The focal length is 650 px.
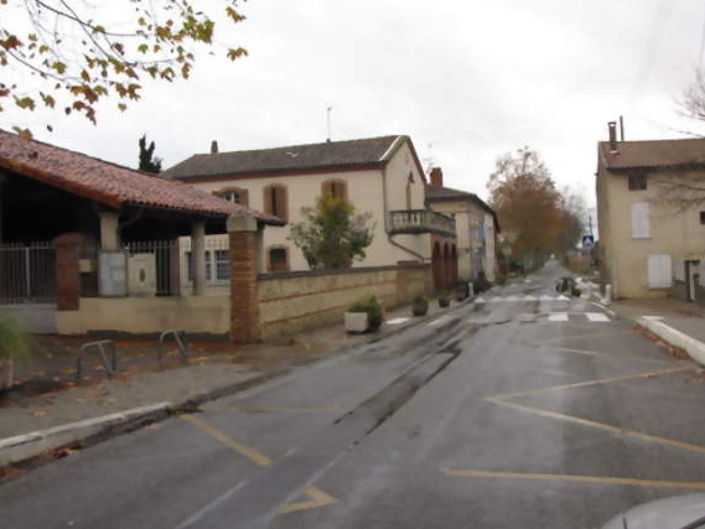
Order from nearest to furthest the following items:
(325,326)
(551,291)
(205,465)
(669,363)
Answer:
(205,465) → (669,363) → (325,326) → (551,291)

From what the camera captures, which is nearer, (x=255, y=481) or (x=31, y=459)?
(x=255, y=481)

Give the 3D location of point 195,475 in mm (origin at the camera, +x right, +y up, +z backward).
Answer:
(-1313, -1758, -5417)

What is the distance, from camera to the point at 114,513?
457cm

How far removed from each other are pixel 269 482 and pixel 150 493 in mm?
905

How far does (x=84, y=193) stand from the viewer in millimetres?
14503

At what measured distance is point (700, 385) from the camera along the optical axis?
890 centimetres

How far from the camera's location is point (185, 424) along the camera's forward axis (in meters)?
7.42

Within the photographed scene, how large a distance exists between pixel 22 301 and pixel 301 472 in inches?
515

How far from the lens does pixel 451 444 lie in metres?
6.14

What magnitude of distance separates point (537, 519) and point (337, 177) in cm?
3102

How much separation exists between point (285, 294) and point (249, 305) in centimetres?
203

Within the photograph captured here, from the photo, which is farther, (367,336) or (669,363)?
(367,336)

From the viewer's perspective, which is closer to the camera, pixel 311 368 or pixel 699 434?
pixel 699 434

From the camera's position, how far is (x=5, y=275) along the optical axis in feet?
52.0

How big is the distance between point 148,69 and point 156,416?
410 centimetres

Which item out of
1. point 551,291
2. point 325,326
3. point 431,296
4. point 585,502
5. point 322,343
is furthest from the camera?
point 551,291

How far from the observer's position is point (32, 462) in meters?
6.02

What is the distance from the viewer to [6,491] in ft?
17.2

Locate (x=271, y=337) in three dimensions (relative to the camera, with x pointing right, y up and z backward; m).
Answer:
(-1.89, -1.72, -15.24)

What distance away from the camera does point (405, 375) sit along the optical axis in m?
10.3

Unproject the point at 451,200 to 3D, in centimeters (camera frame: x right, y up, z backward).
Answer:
(735, 478, -4817)

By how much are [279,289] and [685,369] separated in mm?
9032
